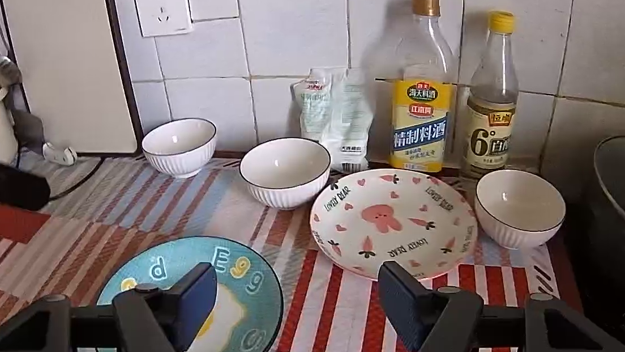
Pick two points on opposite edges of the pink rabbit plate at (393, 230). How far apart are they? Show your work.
Real size ≈ 20.0 cm
Opposite edges: (309, 221), (477, 227)
Size in the image = sqrt((477 - 309)^2 + (227 - 221)^2) = 168 px
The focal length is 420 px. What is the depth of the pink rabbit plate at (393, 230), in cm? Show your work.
Distance from the camera = focal length * real size / size in the image = 420 * 20.0 / 168 = 50.0 cm
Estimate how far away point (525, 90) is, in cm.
52.2
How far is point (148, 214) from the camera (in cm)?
57.6
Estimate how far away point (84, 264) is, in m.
0.502
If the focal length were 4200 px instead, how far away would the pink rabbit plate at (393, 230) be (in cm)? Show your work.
Distance from the camera = focal length * real size / size in the image = 4200 * 20.0 / 168 = 500.0 cm
